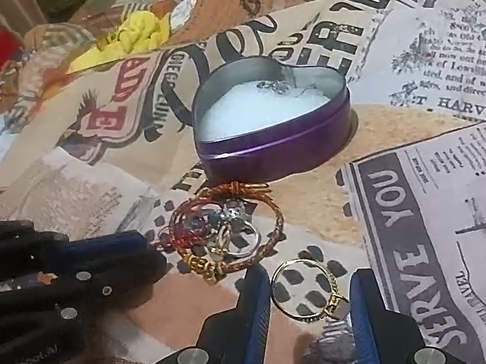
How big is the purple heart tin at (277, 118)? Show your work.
Real span: about 9.5 cm
Edges: (194, 121), (351, 116)
Span in pixels = sqrt((351 - 194)^2 + (121 - 116)^2) = 157 px
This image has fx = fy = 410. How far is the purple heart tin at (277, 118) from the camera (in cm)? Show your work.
Depth = focal length * real span / span in pixels = 410 * 9.5 / 157 = 24.8 cm
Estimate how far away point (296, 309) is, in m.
0.170
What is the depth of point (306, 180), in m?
0.236
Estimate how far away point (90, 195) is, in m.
0.255
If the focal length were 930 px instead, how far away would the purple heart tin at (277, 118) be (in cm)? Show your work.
Depth = focal length * real span / span in pixels = 930 * 9.5 / 157 = 56.3 cm
